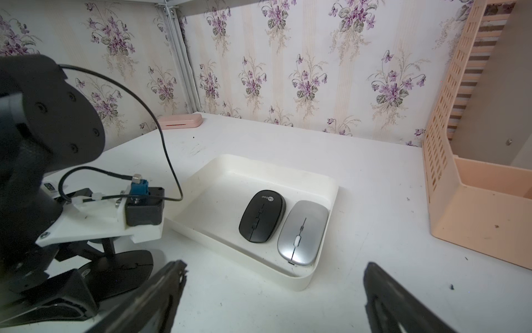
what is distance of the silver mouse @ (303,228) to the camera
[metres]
0.276
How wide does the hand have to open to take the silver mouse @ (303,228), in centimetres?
5.7
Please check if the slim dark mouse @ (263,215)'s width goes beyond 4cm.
Yes
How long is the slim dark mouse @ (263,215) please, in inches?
3.4
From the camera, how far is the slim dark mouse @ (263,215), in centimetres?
29.5
